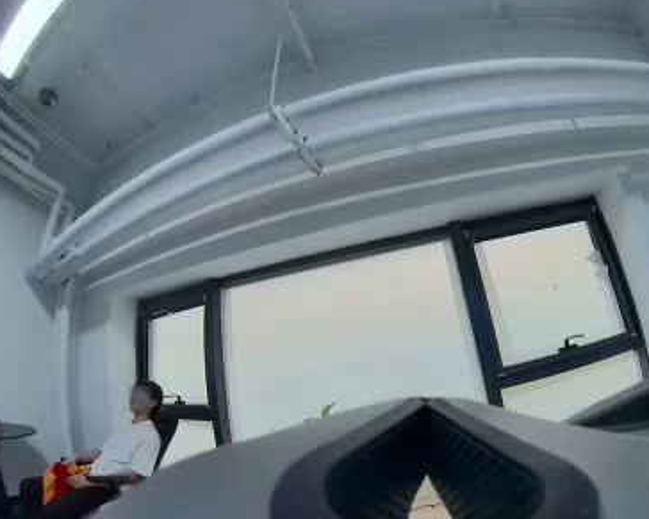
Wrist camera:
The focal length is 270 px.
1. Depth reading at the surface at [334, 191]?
4.6 ft
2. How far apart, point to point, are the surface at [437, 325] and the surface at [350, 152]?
3.2 ft
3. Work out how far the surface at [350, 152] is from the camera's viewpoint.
3.7 ft
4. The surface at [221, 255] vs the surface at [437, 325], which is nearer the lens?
The surface at [437, 325]
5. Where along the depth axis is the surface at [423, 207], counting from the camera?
3.9 ft
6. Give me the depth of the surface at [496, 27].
4.2 ft
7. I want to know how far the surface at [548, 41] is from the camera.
3.6 ft
